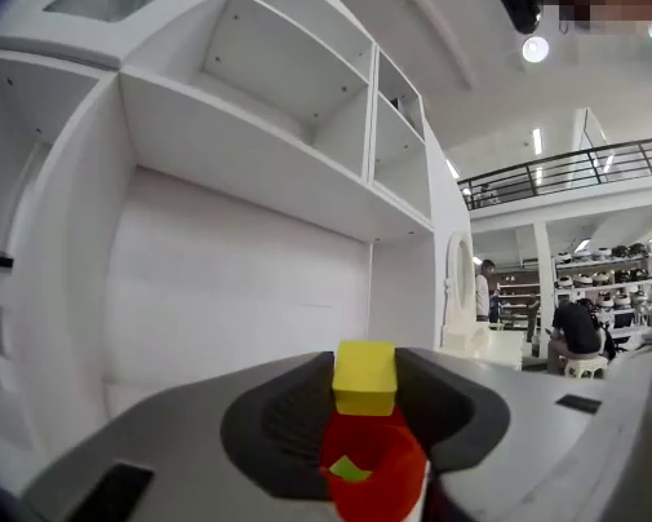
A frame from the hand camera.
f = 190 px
Quick one: depth of pixel (355,202)?
=> 36.4 centimetres.
Tell me whether pixel (248,278) is closer to the camera than pixel (429,299).
=> Yes.
Find which of pixel (224,292) and pixel (367,189) lies farther from the camera.
=> Pixel (224,292).
What's the depth to pixel (280,315)?
=> 42.9 centimetres.
Pixel (191,299) is how far from the camera?
=> 32.6 centimetres.
